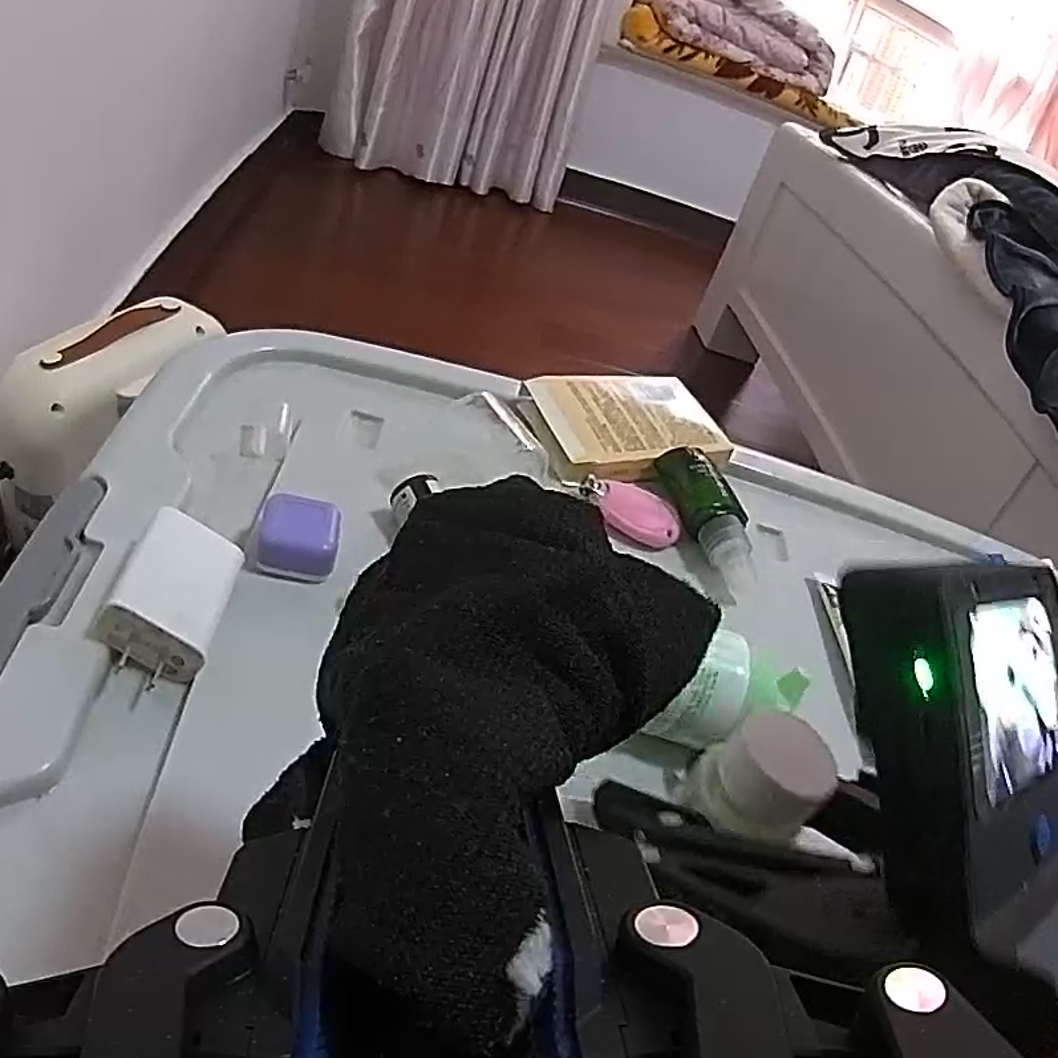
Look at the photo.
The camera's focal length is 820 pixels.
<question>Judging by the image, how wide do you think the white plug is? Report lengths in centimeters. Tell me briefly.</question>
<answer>About 3.8 cm.</answer>
